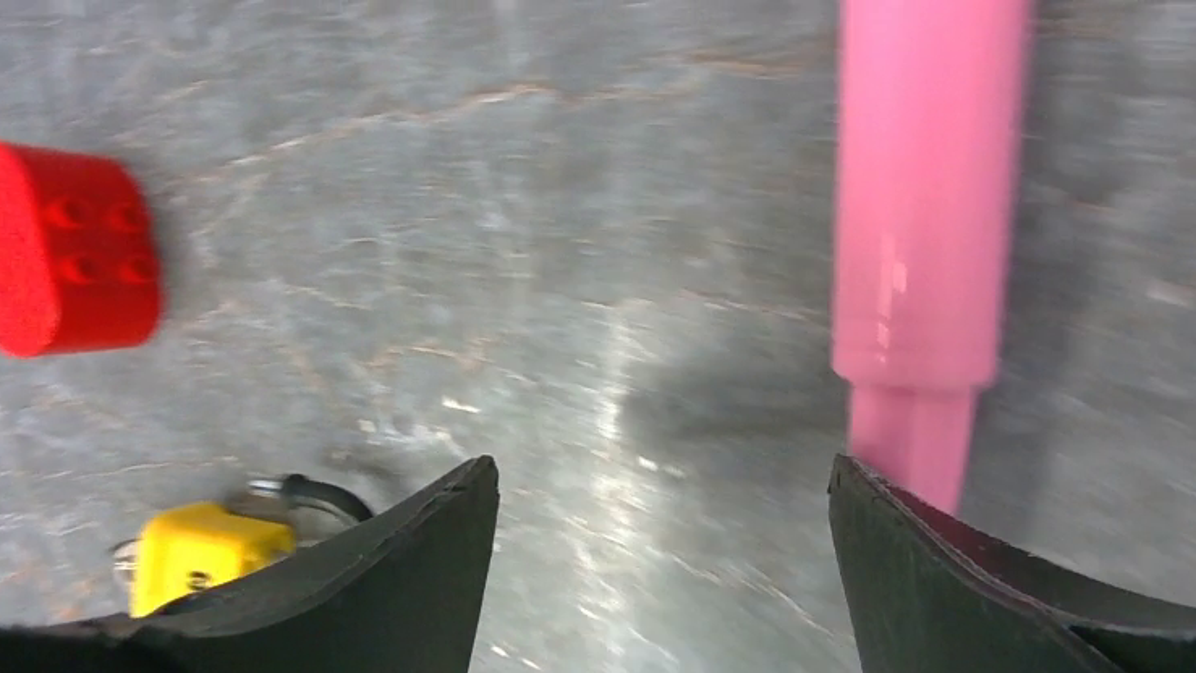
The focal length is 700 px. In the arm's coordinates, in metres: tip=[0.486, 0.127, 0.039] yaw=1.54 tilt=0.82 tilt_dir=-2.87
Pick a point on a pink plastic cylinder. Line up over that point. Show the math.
Pink plastic cylinder: pixel (924, 211)
Spot straight below the gripper: (700, 444)
Gap right in the picture ~ 0.051 m
Gap up in the picture ~ 0.053 m
Picture right, in the arm's axes = (cos(yaw), sin(yaw)) = (cos(1.54), sin(1.54)) = (0.031, 1.000)
Picture up, in the arm's axes = (-sin(yaw), cos(yaw)) = (-1.000, 0.031)
Move = gap right * picture right + gap up * picture up = 0.051 * (0.031, 1.000) + 0.053 * (-1.000, 0.031) = (-0.051, 0.053) m
Target = tip + move = (0.486, 0.127) + (-0.051, 0.053) = (0.435, 0.180) m
Length of the move = sqrt((-0.051)**2 + 0.053**2) = 0.074 m
Lined up before moving (within 0.02 m)? 0.074 >= 0.02, so no
